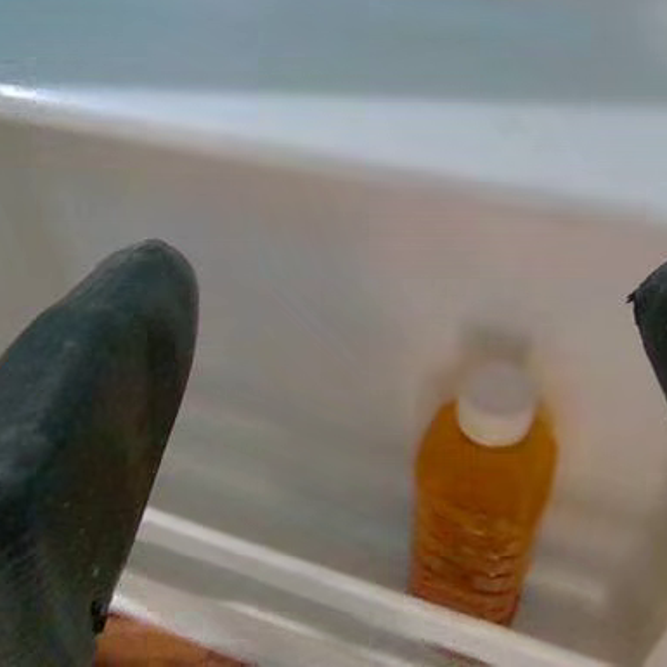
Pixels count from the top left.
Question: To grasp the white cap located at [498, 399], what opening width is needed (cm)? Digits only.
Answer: 3.0

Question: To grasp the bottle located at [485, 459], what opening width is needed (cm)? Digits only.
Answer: 5.5

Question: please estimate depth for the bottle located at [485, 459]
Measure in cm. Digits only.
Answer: 28.2

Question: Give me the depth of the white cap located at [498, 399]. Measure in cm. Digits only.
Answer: 27.1

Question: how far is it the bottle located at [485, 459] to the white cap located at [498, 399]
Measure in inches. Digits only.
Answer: 1.1

